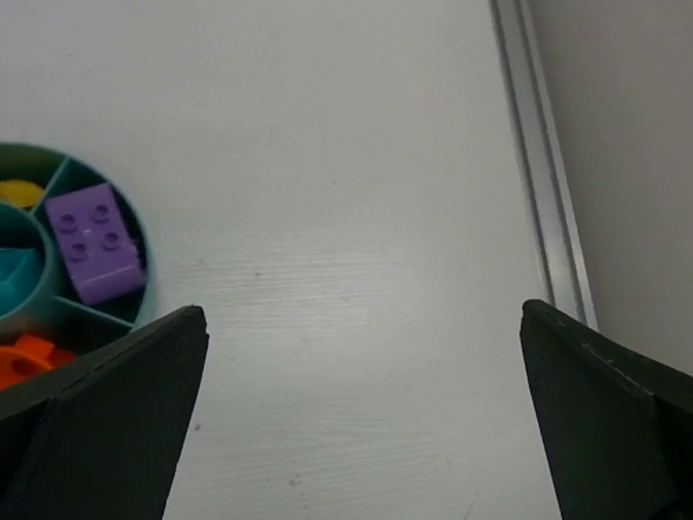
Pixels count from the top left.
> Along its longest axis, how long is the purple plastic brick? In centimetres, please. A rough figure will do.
6 centimeters
